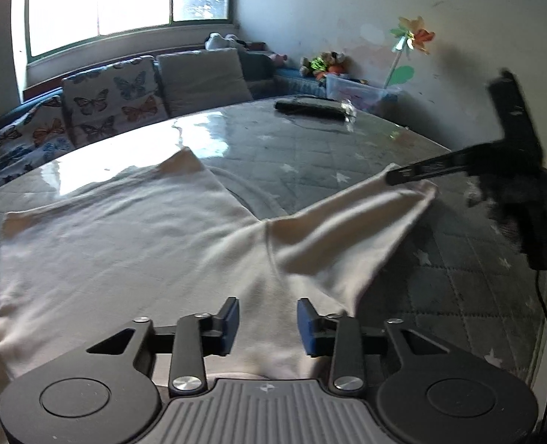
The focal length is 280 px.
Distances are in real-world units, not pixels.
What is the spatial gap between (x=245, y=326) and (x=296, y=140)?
1.160 feet

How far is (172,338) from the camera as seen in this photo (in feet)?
0.29

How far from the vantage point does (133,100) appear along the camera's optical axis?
142.1 cm

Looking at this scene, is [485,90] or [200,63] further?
[200,63]

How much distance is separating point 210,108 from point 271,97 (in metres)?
0.54

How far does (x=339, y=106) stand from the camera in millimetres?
592

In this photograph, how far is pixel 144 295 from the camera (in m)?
0.19

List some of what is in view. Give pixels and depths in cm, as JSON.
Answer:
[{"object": "flat case", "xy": [309, 108], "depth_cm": 58.3}, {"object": "tabletop", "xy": [303, 169], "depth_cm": 36.9}, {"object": "garment", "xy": [117, 251], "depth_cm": 23.1}]

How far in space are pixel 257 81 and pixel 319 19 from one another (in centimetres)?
71.5

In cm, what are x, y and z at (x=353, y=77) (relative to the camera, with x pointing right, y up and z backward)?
(56.2, 102.8, -170.4)

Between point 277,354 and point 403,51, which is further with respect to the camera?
point 403,51

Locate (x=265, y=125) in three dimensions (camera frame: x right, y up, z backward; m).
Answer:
(-0.016, 0.185, -0.509)

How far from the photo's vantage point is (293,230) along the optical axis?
0.797 feet

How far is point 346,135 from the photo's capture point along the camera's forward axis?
49.3 centimetres

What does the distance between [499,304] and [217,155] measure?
0.40 m

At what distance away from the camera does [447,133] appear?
132.0 centimetres

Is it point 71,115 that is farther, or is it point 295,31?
point 295,31

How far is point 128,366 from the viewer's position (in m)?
0.06
